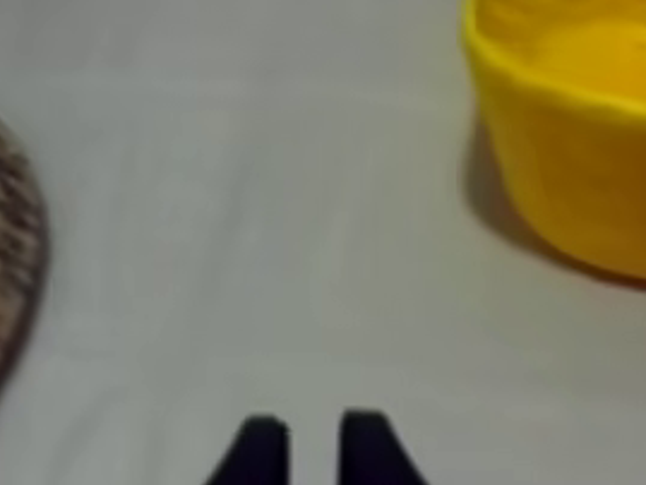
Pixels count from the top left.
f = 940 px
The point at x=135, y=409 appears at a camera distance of 36.6 cm.
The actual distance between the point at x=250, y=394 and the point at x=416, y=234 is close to 10.8 cm.
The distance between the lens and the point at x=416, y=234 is 41.8 cm.
